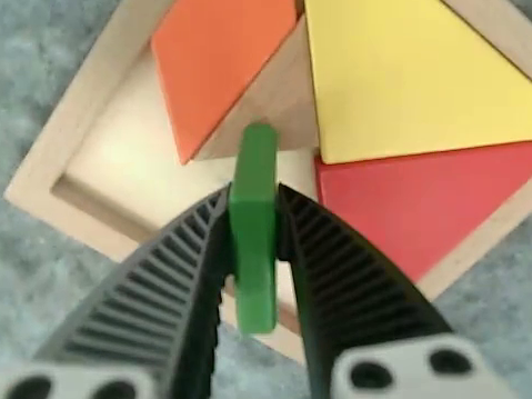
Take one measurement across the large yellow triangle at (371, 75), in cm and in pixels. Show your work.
Physical size ≈ 4.1 cm
Endpoints: (320, 134), (439, 0)
Size in pixels = √((439 − 320)² + (134 − 0)²) = 179 px
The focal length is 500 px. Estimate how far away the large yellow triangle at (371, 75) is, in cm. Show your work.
Depth = focal length × physical size / size in pixels = 500 × 4.1 / 179 = 11.5 cm
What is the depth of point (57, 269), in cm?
15.4
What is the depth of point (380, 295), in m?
0.089
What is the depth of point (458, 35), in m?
0.114
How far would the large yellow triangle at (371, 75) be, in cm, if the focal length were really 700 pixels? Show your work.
Depth = focal length × physical size / size in pixels = 700 × 4.1 / 179 = 16.0 cm
